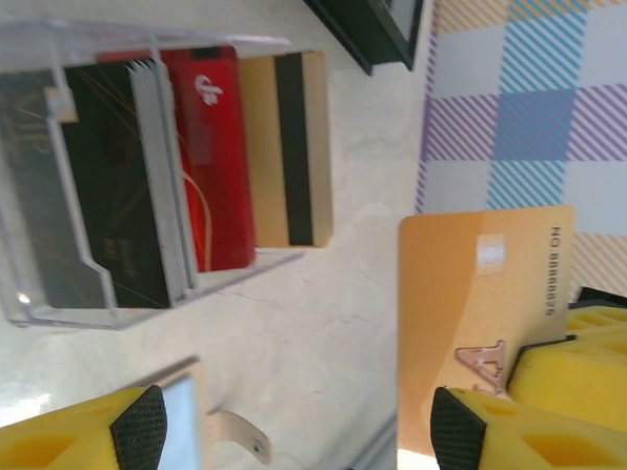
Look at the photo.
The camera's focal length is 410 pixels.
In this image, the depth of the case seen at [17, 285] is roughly 163 millimetres.
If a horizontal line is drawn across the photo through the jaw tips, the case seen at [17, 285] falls above it.
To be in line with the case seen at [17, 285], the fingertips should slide 111 millimetres to the left.
